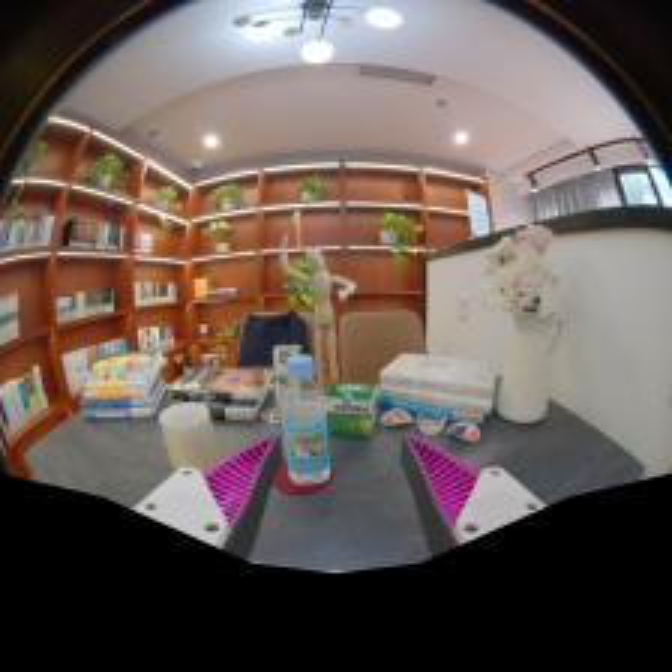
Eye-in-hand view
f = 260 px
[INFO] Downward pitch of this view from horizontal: 11 deg
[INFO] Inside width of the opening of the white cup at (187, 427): 7.5 centimetres
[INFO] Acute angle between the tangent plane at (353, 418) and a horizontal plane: 90 deg
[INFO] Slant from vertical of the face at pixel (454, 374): 87 deg
